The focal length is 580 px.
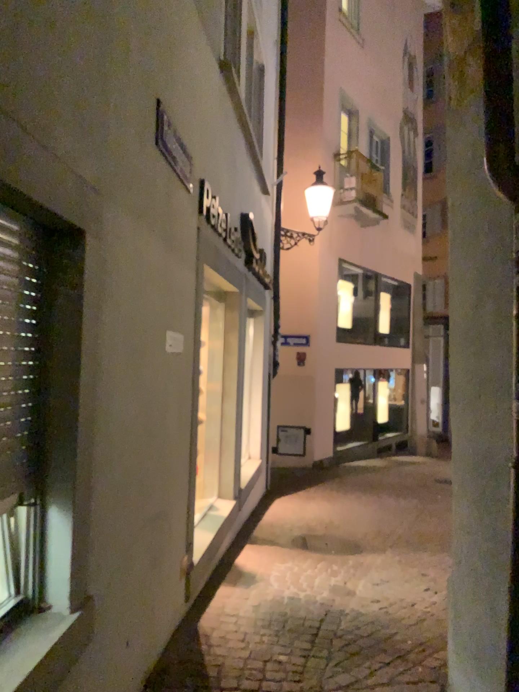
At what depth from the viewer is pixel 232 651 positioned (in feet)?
9.86

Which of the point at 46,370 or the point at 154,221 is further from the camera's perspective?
the point at 154,221

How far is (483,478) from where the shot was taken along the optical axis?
2285mm

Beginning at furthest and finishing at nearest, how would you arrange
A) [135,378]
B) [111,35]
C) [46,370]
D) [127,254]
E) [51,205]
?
[135,378]
[127,254]
[111,35]
[46,370]
[51,205]

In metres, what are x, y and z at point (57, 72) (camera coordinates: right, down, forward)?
(-0.54, -0.71, 1.54)

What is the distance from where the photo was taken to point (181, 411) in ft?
10.6

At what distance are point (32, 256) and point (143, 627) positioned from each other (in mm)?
1755

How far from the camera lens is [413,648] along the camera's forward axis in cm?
306

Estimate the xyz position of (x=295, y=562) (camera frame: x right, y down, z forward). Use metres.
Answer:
(0.28, 1.75, 4.52)

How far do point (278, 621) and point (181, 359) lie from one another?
1.65 metres

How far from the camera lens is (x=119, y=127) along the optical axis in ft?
6.77

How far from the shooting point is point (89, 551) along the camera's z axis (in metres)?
1.87

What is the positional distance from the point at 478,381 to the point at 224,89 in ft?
9.96

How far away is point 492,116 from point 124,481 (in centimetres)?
189

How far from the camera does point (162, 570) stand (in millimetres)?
2836

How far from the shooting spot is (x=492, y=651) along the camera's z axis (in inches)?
82.4

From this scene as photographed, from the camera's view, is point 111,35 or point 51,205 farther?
point 111,35

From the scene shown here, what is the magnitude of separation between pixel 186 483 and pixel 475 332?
1933 millimetres

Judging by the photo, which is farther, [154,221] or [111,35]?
[154,221]

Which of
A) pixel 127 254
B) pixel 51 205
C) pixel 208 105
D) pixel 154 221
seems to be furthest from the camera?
pixel 208 105

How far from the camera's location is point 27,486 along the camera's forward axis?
1.62 meters

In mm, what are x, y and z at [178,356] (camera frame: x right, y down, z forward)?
(-432, 99, 3123)

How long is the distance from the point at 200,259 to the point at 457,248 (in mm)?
1847
